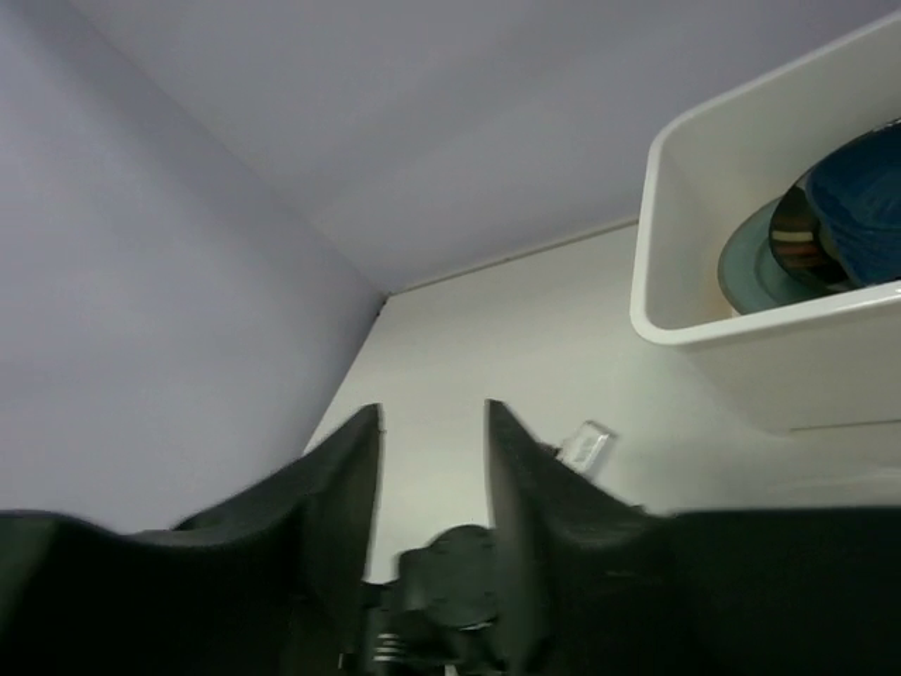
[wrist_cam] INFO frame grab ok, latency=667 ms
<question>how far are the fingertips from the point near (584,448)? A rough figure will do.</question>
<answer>26 cm.</answer>
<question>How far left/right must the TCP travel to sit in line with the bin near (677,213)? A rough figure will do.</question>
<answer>Right by 20 cm.</answer>
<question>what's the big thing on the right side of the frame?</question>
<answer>a white plastic bin</answer>
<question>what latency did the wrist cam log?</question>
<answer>667 ms</answer>
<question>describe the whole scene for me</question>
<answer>The view is tilted, looking over a white surface that meets plain pale walls in a corner. A white tub on the right holds some dishes, including a dark blue one and a teal one. Dark, blurry gripper jaws fill the bottom, with a small pale object just beyond them.</answer>
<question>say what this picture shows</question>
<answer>A gripper's dark jaws over a white surface, with a white bin of dishes off to the right.</answer>
